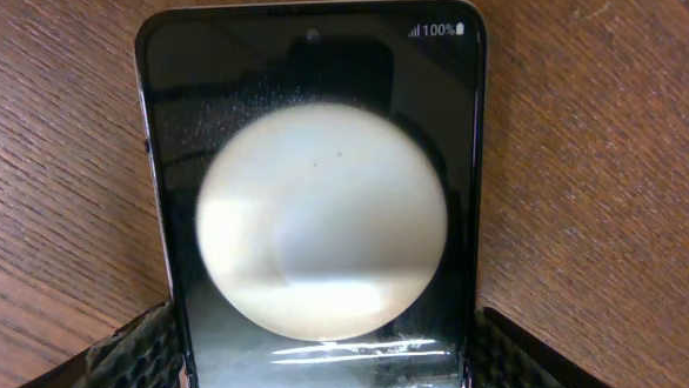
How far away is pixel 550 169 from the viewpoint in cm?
9.5

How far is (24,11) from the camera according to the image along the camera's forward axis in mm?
79

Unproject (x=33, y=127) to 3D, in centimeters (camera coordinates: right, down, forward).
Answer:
(-7.1, -1.5, 8.4)

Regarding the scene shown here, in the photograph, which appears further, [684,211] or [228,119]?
[684,211]

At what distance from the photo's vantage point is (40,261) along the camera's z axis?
0.299 ft

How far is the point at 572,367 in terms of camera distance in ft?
0.218

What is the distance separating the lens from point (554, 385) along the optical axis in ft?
0.213

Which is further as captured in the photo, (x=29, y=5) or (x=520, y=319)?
(x=520, y=319)

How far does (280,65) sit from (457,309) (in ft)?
0.225

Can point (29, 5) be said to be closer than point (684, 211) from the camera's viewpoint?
Yes

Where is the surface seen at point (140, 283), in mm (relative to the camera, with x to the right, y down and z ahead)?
(-51, 23, 94)

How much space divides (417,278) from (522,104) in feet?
0.157

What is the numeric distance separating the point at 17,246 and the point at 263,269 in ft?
0.203

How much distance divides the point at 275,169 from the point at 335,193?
0.54 inches

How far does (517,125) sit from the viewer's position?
0.301 feet

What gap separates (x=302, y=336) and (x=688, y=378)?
11.2 cm

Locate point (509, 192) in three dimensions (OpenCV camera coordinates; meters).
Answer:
(0.041, 0.000, 0.095)

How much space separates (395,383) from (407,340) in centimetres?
1.3

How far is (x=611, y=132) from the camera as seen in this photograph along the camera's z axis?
3.71 inches

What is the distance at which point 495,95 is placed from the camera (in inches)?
3.53

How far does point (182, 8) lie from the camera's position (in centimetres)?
7.5
